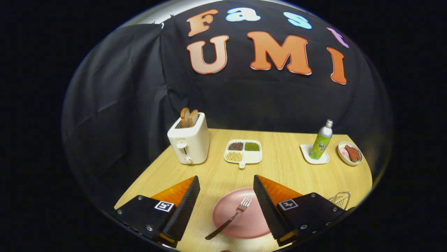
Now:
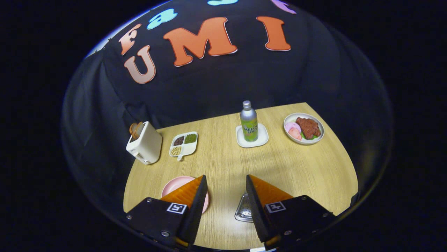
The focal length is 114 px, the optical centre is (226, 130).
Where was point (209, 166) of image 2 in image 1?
[279, 178]
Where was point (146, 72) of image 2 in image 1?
[213, 62]
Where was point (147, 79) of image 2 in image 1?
[210, 70]
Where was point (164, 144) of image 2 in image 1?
[212, 145]
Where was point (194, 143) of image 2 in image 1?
[258, 152]
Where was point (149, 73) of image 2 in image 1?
[216, 64]
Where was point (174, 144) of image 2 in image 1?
[229, 148]
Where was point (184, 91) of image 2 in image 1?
[250, 96]
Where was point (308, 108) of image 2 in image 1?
[349, 139]
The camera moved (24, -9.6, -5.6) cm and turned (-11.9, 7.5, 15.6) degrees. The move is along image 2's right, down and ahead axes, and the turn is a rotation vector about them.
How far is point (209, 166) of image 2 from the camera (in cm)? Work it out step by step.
Match in image 1: (279, 178)
Lens distortion: too large to triangulate
Estimated depth ~ 44.0 cm
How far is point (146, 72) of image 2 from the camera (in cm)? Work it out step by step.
Match in image 1: (213, 62)
Lens distortion: too large to triangulate
Estimated depth ~ 50.6 cm
